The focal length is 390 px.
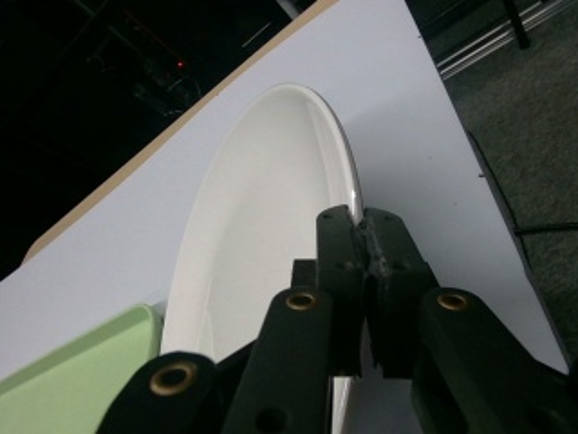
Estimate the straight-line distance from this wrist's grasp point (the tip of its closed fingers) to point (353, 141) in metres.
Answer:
0.145

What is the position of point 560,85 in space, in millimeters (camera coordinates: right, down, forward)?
(708, -342, 959)

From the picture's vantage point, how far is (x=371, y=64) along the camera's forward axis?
0.271m

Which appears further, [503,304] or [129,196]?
[129,196]

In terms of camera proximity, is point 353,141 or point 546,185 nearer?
point 353,141

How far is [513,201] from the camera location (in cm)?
89.6

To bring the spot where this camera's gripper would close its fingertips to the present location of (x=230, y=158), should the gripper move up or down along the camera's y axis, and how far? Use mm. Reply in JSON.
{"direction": "up", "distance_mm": 43}

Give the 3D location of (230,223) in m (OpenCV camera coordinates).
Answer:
(-0.032, 0.004, 0.222)

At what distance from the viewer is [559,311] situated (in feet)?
2.401

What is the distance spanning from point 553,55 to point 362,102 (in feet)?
3.566

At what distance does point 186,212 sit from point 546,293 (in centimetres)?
76.3

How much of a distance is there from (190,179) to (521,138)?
924 mm

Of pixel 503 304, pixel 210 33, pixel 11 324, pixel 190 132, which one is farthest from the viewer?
pixel 210 33

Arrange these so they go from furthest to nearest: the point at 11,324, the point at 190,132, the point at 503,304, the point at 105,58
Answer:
the point at 105,58 → the point at 11,324 → the point at 190,132 → the point at 503,304

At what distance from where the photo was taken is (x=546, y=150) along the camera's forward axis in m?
0.900

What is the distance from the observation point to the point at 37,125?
155.4 centimetres

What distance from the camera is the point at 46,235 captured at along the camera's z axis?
73.4cm

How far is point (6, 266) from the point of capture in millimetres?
1477

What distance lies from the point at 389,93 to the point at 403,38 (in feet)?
0.167

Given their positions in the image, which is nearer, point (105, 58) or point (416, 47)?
point (416, 47)

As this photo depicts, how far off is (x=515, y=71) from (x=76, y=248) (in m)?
1.174

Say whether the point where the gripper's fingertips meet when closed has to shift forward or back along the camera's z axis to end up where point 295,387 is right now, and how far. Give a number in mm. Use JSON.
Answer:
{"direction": "back", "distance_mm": 59}

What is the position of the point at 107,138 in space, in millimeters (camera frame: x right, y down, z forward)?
(-767, -334, 1730)

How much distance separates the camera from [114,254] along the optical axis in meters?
0.407

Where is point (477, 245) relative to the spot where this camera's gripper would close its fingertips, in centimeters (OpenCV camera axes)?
(5.9, 0.3, 4.4)

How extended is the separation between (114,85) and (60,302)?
4.988ft

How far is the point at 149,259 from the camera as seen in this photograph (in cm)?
34.7
